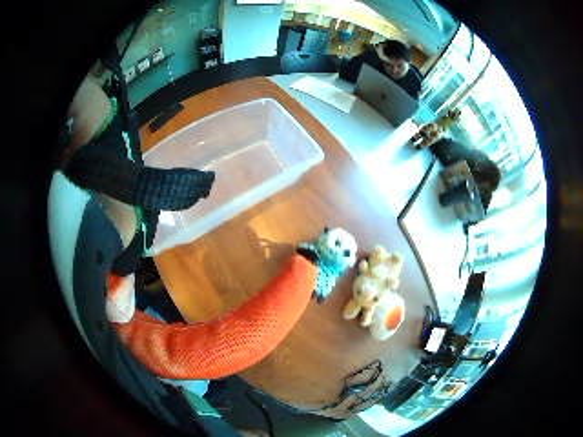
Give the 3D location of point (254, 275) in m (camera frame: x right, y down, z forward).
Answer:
(-0.085, 0.134, 0.258)

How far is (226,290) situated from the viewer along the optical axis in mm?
238

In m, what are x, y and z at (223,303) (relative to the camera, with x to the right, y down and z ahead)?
(-0.150, 0.192, 0.228)

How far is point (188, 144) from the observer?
0.227 meters

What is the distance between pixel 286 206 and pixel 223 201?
0.147 meters

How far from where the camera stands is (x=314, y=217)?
317mm

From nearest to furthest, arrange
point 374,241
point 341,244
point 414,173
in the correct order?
1. point 341,244
2. point 374,241
3. point 414,173

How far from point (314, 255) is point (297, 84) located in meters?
0.688

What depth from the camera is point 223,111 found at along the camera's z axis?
223 millimetres

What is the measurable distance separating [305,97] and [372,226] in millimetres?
545

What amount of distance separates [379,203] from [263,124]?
39.1 centimetres

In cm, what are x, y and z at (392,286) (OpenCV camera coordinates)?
(19.6, 15.5, 21.8)

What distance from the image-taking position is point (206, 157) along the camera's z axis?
0.288 m

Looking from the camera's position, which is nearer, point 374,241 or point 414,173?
point 374,241

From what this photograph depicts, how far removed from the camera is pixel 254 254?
0.888 feet

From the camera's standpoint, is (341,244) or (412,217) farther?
(412,217)

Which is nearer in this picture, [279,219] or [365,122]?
[279,219]

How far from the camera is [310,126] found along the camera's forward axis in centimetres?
40.5

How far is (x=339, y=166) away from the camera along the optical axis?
377 millimetres

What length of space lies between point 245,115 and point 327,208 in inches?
11.46

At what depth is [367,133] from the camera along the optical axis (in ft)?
1.506

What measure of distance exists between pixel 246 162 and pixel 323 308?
39.1cm

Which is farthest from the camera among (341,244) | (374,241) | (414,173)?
(414,173)
